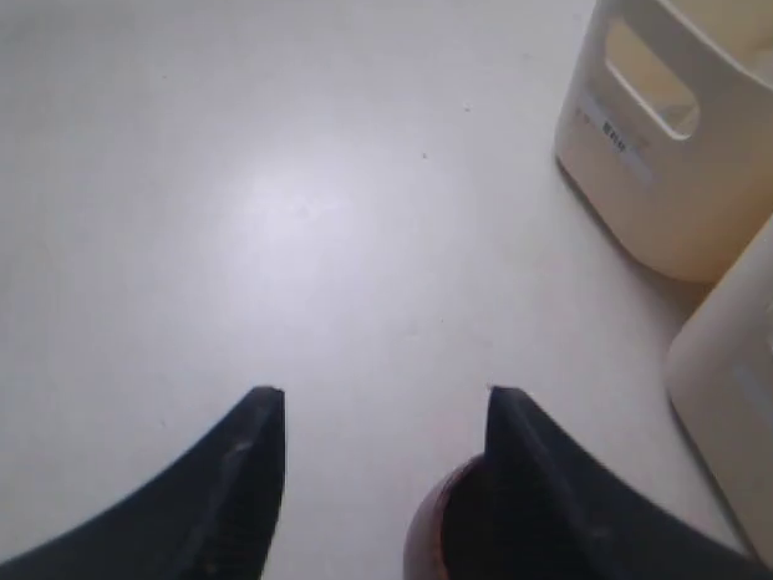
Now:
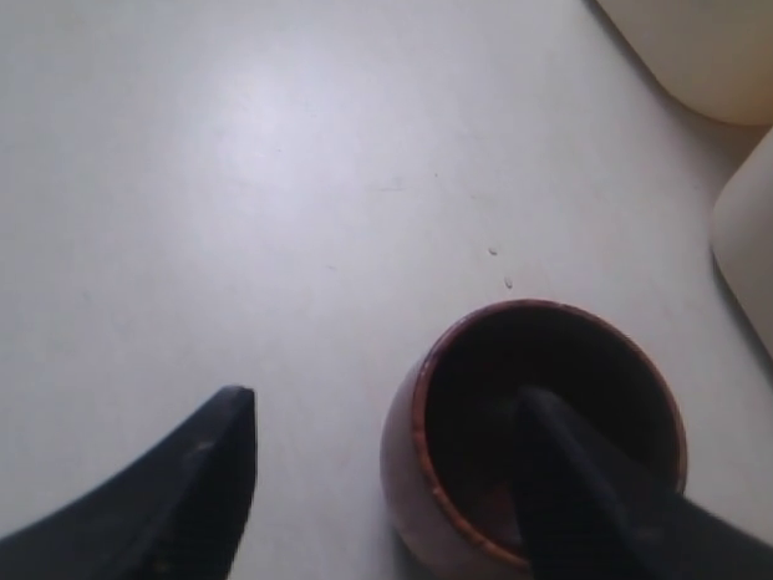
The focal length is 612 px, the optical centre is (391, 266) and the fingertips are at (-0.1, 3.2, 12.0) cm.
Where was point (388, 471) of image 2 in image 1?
[411, 577]
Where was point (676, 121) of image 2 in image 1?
[636, 278]
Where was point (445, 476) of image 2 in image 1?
out of view
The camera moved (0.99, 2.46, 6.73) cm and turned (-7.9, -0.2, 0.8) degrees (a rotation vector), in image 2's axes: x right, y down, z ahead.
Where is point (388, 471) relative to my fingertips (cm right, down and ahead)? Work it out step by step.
In image 1: (411, 577)
Lens distortion: small
With the camera's turn undone = (411, 577) rotated by (7.9, 0.2, -0.8) degrees = (415, 477)
Shift in x = 415 - 388 = 27 px
Pixels from centre = 415 - 391 = 24 px
Depth = (focal length × move right - pixels from centre × move ahead) / shift = (612 × 0.99 - 24 × 6.73) / 27 = (605.88 - 161.52) / 27 = 444.36 / 27 = 16.5 cm
Right of the camera = (x - centre x) × depth / focal length = (388 - 391) × 16.5 / 612 = -0.1 cm
Down from the camera = (y - centre y) × depth / focal length = (471 - 266) × 16.5 / 612 = 5.5 cm
From the fingertips = (right, down, depth) - fingertips = (-0.1, 5.5, 16.5) - (-0.1, 3.2, 12.0) = (0.0, 2.3, 4.5) cm
Between the fingers? no
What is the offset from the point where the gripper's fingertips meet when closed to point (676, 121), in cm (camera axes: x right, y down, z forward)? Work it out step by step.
In image 1: (636, 278)
Lens distortion: small
With the camera's turn undone = (636, 278) rotated by (7.9, 0.2, -0.8) degrees = (640, 190)
Shift in y = 190 - 121 = 69 px
Pixels from centre = 190 - 266 = -76 px
Depth = (focal length × move down - pixels from centre × move ahead) / shift = (612 × 2.46 - (-76) × 6.73) / 69 = (1505.52 - (-511.48)) / 69 = 2017 / 69 = 29.2 cm
Right of the camera ≈ 13.5 cm
Down from the camera ≈ -6.9 cm
From the fingertips = (right, down, depth) - fingertips = (13.5, -6.9, 29.2) - (-0.1, 3.2, 12.0) = (13.6, -10.1, 17.2) cm
Between the fingers? no
